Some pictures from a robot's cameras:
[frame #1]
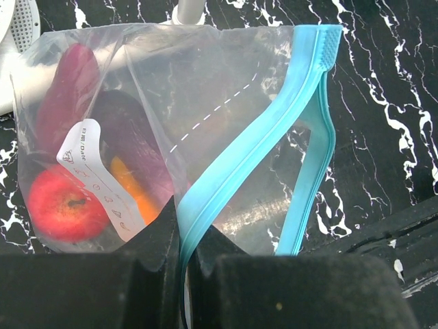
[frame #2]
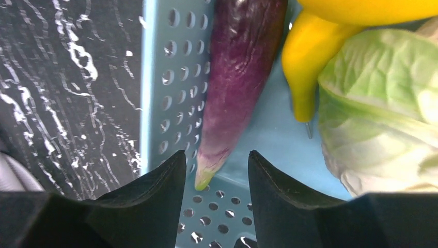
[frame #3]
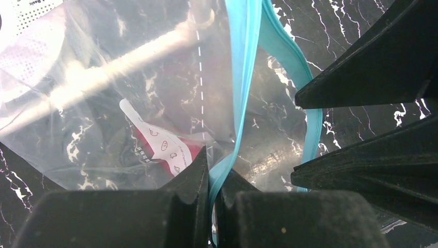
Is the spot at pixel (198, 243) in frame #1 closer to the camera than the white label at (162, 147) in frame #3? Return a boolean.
True

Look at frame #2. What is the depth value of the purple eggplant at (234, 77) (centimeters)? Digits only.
13.6

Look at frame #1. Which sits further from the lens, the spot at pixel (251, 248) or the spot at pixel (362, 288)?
spot at pixel (251, 248)

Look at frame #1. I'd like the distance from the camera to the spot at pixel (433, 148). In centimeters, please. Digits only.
42.0

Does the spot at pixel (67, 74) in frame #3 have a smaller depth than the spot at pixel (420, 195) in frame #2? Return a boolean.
False

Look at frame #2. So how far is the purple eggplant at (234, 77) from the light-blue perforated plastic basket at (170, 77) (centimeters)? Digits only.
3.9

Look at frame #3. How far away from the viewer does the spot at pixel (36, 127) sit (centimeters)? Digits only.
31.3

